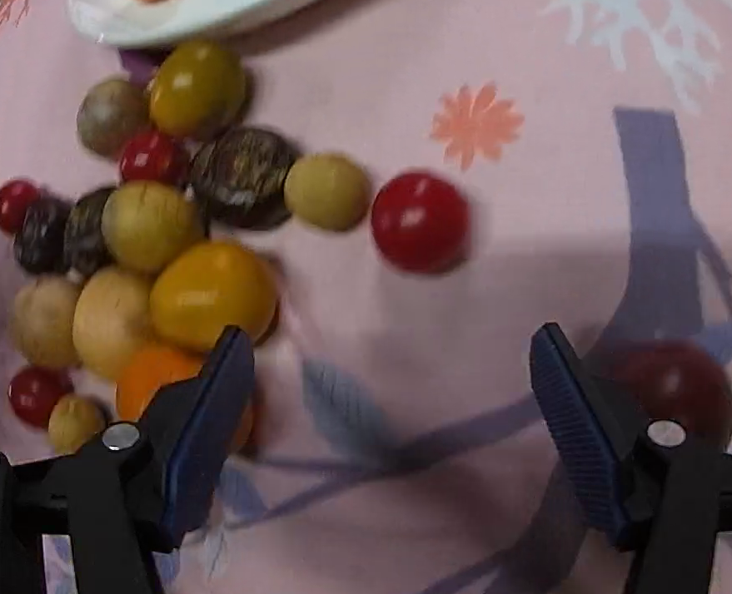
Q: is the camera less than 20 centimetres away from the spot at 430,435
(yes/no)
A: Yes.
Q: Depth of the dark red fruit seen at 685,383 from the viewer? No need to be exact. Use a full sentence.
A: The camera sees the dark red fruit seen at 685,383 at a depth of 11 centimetres.
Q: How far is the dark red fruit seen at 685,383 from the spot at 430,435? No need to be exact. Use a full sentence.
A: The distance separating the dark red fruit seen at 685,383 and the spot at 430,435 is roughly 8 centimetres.
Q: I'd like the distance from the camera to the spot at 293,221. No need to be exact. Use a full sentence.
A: The camera is separated from the spot at 293,221 by 18 centimetres.
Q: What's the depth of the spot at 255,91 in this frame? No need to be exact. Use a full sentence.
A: Measured from the camera, the spot at 255,91 is 20 centimetres away.
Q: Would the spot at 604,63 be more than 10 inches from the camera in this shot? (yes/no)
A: No.
